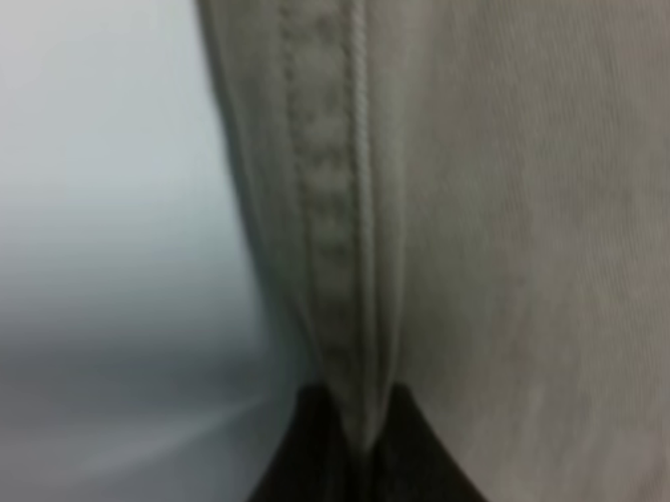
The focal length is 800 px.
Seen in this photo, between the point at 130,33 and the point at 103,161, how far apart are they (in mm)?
16

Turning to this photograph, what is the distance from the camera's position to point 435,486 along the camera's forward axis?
0.09 metres

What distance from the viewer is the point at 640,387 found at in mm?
130

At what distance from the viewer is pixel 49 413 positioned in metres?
0.11

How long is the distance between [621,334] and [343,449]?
0.05 m

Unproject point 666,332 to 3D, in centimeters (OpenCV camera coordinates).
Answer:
(5.1, 1.3, 12.7)

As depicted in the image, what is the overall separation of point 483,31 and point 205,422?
0.07 metres

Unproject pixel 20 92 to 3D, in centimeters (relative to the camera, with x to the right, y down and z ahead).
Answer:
(-3.7, -1.8, 9.3)

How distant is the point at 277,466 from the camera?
0.305 feet

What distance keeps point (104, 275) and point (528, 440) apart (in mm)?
73

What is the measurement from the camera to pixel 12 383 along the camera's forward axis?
0.353 ft

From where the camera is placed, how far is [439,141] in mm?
106

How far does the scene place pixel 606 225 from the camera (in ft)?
0.38

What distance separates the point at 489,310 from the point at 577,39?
1.57 inches

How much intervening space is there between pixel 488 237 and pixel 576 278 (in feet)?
0.05

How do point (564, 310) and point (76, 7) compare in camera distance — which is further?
point (564, 310)

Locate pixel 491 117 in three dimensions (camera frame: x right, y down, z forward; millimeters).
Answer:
(21, -18, 106)

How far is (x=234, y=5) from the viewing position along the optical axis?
0.312 feet

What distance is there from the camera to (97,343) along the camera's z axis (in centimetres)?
10.9
